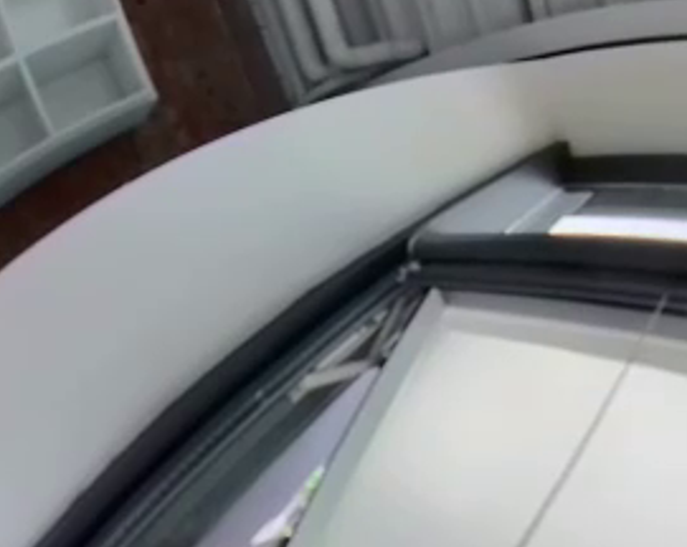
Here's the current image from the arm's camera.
(1) From the camera's viewpoint, is the spot at pixel (143, 368) closer in than the spot at pixel (574, 186)? Format: JSON
Solution: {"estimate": true}
(2) is the spot at pixel (201, 84) more distant from the lens than the spot at pixel (384, 540)
Format: JSON
Solution: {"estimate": true}
(3) please estimate depth for the spot at pixel (191, 249)
Use inches. Format: JSON
Solution: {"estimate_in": 20.3}
(4) Tell me if the spot at pixel (267, 272) is nearer to the camera than 10 inches. Format: JSON
Solution: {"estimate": false}
(5) Estimate how far from the lens the spot at pixel (148, 444) is. Use inches. Format: JSON
Solution: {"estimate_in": 17.6}
